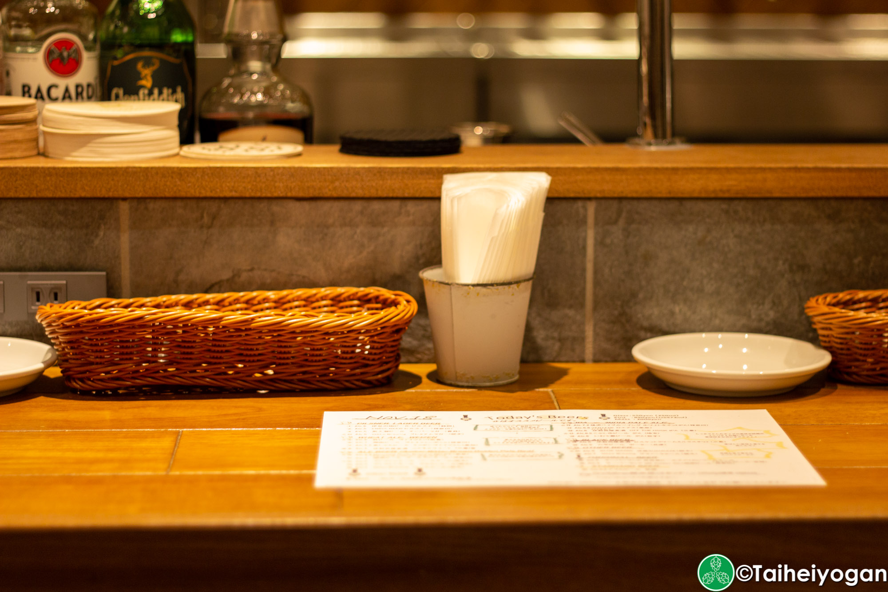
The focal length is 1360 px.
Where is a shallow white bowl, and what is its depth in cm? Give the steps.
Position in the image: (730, 362)
Endpoints: (632, 356), (826, 365)
Span in the image = √((826 - 632)² + (365 - 356)²) = 194 px
Real span ≈ 14.1 cm
Depth = focal length × real span / span in the image = 1360 × 14.1 / 194 = 98.8 cm
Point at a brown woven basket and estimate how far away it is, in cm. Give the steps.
Position in the image: (231, 339)
Endpoints: (53, 344), (402, 333)
Span in the image = √((402 - 53)² + (344 - 333)²) = 349 px
Real span ≈ 24.1 cm
Depth = focal length × real span / span in the image = 1360 × 24.1 / 349 = 93.9 cm
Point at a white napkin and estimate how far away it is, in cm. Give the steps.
Position in the image: (491, 225)
Endpoints: (463, 283), (517, 172)
Span in the image = √((517 - 463)² + (283 - 172)²) = 123 px
Real span ≈ 8.3 cm
Depth = focal length × real span / span in the image = 1360 × 8.3 / 123 = 91.8 cm
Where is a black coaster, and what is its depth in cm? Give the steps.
Position in the image: (398, 143)
Endpoints: (341, 142), (459, 143)
Span in the image = √((459 - 341)² + (143 - 142)²) = 118 px
Real span ≈ 9.1 cm
Depth = focal length × real span / span in the image = 1360 × 9.1 / 118 = 104.9 cm
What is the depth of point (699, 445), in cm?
84.5
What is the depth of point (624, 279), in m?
1.03
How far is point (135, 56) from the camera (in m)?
1.07
